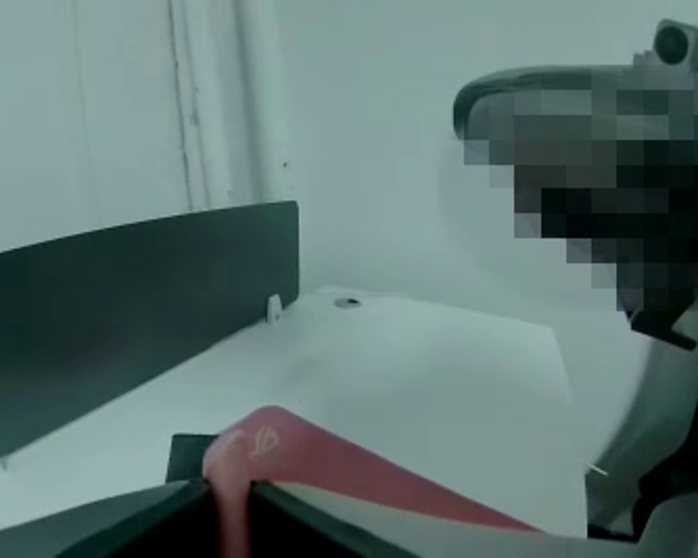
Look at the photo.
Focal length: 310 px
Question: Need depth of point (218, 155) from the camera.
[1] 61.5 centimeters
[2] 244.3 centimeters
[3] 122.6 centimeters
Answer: 1

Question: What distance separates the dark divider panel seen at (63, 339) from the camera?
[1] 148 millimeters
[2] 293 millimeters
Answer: 2

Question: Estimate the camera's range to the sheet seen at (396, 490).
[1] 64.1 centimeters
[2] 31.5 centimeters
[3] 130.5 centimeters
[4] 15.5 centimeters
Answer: 2

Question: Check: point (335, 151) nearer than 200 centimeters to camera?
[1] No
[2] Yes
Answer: 2

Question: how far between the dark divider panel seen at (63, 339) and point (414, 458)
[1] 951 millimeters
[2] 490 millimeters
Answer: 2

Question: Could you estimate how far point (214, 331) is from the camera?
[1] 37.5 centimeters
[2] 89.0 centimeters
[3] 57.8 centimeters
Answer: 3

